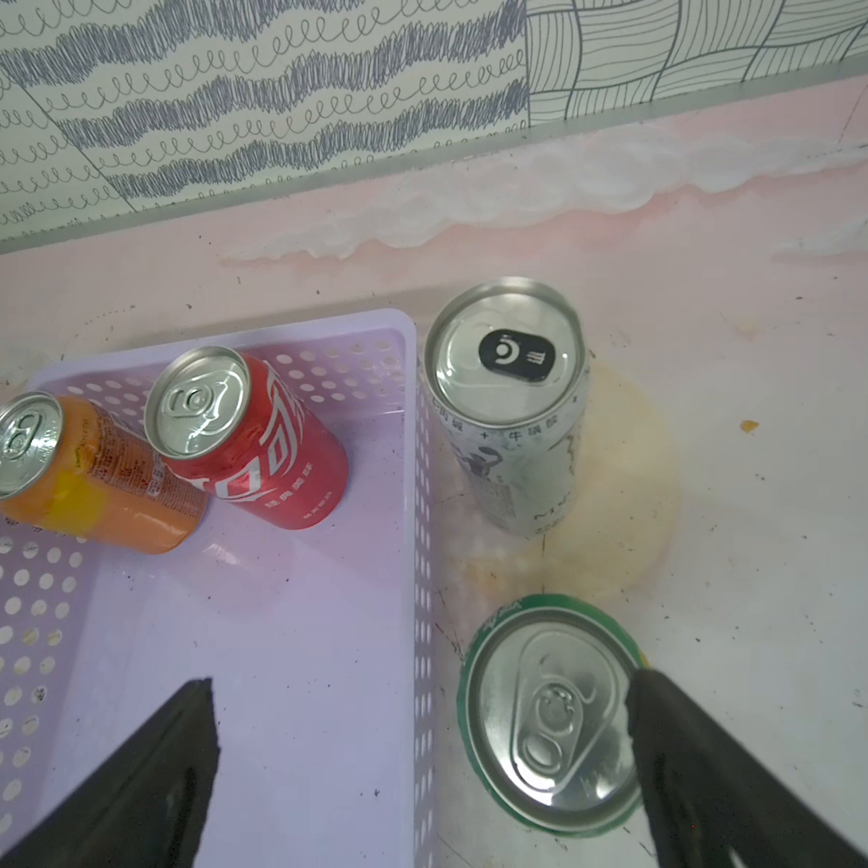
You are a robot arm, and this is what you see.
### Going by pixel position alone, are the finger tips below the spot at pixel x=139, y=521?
Yes.

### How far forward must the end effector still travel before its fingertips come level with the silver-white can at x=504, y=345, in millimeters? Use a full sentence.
To be level with the silver-white can at x=504, y=345, the gripper must still advance 94 millimeters.

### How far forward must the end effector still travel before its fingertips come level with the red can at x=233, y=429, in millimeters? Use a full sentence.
To be level with the red can at x=233, y=429, the gripper must still advance 128 millimeters.

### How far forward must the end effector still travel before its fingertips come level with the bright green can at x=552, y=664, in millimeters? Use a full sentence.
To be level with the bright green can at x=552, y=664, the gripper must still advance 43 millimeters.

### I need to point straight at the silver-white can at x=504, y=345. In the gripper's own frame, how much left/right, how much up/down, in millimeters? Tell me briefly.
Move 28 millimeters right and 37 millimeters up.

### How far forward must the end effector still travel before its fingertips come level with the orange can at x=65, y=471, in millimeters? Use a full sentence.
To be level with the orange can at x=65, y=471, the gripper must still advance 139 millimeters.

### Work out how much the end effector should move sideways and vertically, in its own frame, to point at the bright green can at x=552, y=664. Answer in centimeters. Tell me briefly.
Shift 4.1 centimeters right and 4.3 centimeters down.

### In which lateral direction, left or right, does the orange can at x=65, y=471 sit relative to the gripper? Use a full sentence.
Compared with the jaws, the orange can at x=65, y=471 is off to the left.

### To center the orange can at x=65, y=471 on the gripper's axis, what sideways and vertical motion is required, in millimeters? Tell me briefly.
Shift 175 millimeters left and 38 millimeters down.

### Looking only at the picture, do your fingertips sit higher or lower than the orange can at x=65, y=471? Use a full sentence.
The fingertips are lower in the picture.

